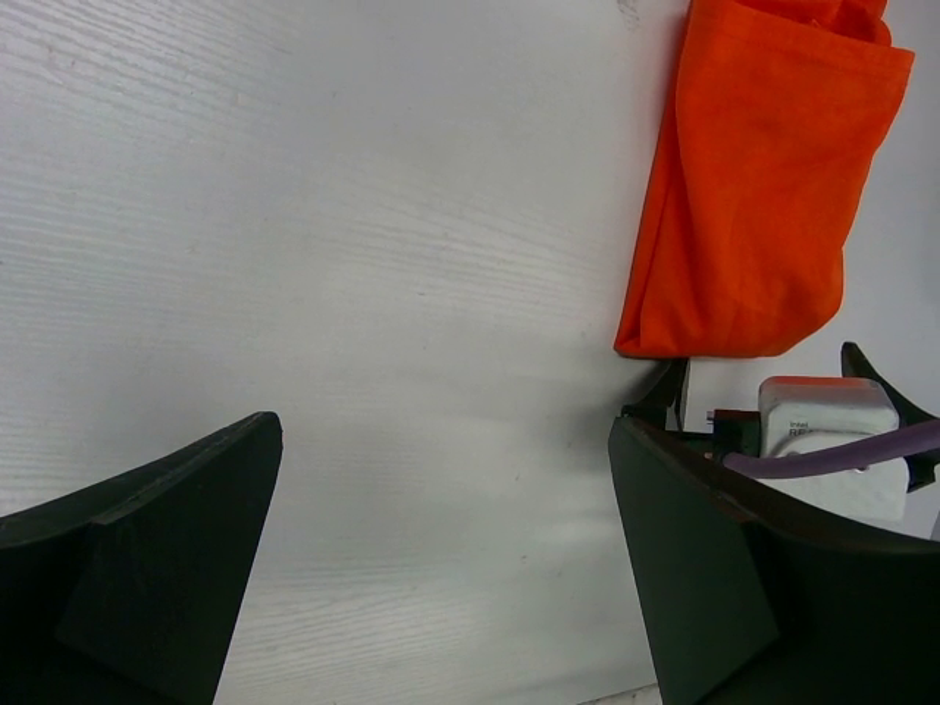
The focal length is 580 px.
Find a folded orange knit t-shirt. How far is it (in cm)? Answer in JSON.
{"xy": [757, 176], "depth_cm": 31.4}
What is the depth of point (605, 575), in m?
0.388
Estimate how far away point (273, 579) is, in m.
0.271
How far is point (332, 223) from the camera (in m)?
0.248
